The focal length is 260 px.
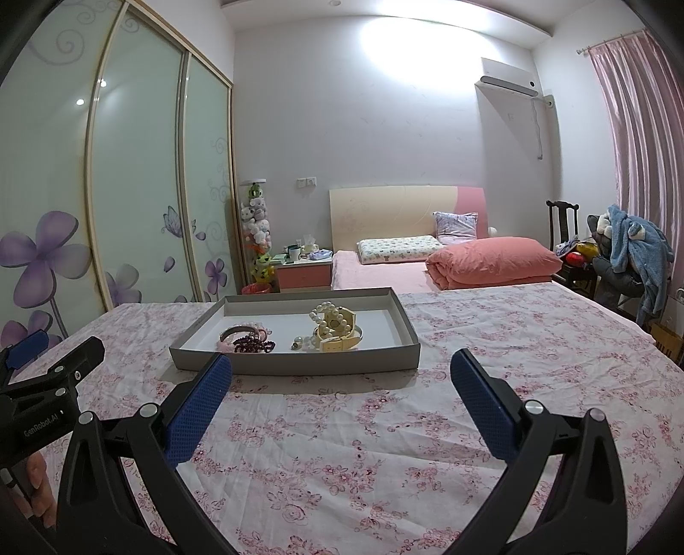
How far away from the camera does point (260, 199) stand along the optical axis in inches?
82.32

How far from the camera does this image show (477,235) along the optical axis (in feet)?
7.278

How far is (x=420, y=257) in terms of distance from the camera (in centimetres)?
186.9

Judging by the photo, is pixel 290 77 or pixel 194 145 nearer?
pixel 194 145

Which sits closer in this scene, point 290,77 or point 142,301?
point 142,301

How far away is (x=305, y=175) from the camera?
220.9 centimetres

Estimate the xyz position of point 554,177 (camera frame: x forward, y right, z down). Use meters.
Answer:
(2.143, 2.454, -1.158)

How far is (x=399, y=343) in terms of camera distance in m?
0.351

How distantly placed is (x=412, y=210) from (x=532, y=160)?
1.621 meters

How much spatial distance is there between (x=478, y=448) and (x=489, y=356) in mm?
151

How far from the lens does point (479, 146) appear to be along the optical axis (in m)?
2.106

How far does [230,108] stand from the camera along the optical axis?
77.67 inches

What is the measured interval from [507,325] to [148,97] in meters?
1.809

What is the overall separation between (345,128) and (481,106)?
1.444 meters

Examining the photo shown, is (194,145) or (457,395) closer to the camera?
(457,395)

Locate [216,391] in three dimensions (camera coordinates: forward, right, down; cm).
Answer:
(8.3, -4.7, 4.2)

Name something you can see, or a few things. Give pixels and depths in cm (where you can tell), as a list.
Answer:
- dark red bead bracelet [252, 343]
- shallow grey tray [295, 364]: 28.6 cm
- cream watch [337, 335]: 35.8 cm
- pink bead bracelet [222, 341]
- pearl string [326, 309]

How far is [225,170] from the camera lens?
203.2 centimetres
